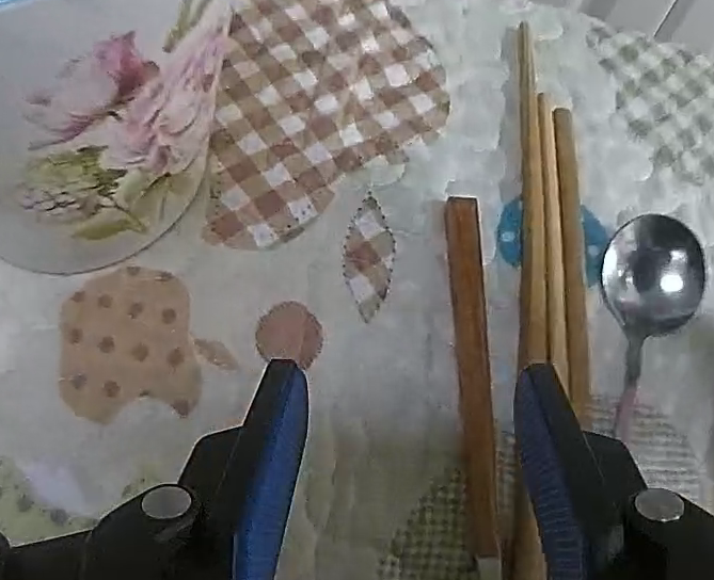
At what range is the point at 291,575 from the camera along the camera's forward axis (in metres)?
0.159

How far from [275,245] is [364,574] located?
101 millimetres

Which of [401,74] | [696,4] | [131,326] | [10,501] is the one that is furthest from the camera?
[696,4]

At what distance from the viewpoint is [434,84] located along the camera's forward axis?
0.244 metres

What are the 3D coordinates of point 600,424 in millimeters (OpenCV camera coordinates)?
(74, 43, 190)

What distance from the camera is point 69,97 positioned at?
0.390 feet

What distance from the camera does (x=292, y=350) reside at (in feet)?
0.618

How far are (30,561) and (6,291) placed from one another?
5.10 inches

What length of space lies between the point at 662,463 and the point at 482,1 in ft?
0.688

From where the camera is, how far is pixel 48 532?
0.504 ft

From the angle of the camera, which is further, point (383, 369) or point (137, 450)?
point (383, 369)

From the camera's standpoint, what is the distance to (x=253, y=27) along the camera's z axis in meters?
0.245

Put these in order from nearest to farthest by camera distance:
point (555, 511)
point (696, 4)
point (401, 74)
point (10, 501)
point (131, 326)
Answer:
1. point (555, 511)
2. point (10, 501)
3. point (131, 326)
4. point (401, 74)
5. point (696, 4)

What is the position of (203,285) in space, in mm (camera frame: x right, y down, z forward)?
(-46, -1, 194)

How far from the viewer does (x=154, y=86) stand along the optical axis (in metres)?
0.135

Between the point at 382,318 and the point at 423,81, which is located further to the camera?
the point at 423,81

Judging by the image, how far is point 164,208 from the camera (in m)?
0.188

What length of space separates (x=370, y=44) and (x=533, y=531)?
0.188 m

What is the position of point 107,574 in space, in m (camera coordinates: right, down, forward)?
(-0.030, 0.034, 0.069)

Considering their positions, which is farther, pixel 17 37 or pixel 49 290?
pixel 49 290

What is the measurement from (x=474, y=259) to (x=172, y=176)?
3.80 inches

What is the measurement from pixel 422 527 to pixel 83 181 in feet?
0.405

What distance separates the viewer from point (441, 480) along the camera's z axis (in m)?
0.176
